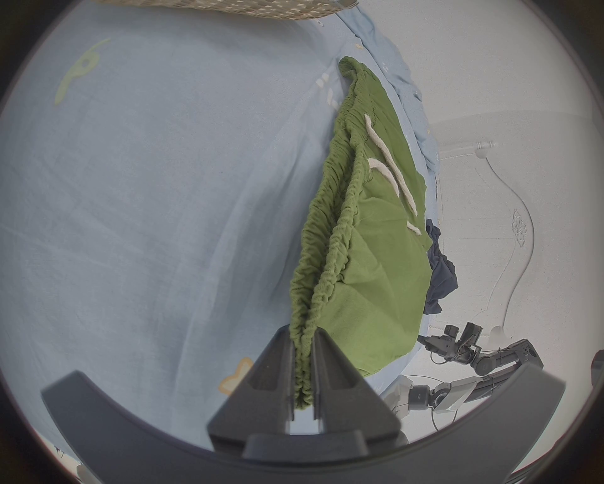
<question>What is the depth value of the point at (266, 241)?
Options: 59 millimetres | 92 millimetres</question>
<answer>92 millimetres</answer>
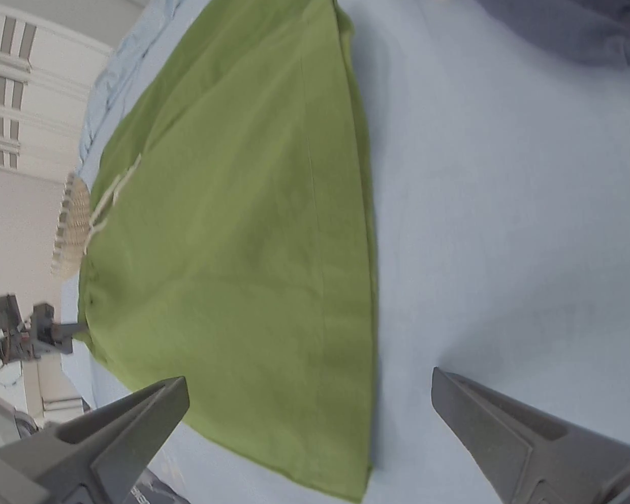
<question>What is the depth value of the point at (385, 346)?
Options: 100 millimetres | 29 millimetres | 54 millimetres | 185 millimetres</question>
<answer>100 millimetres</answer>
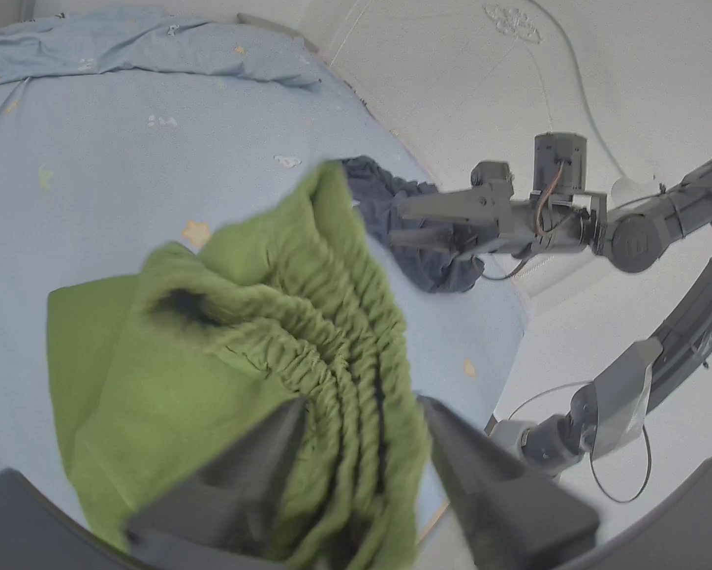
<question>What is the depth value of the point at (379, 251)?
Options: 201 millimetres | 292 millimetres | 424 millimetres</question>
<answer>424 millimetres</answer>
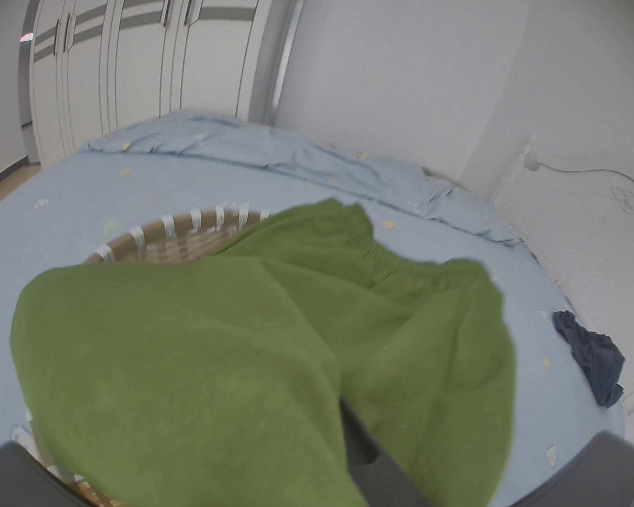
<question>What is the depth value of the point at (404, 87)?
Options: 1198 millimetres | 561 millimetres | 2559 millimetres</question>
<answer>1198 millimetres</answer>
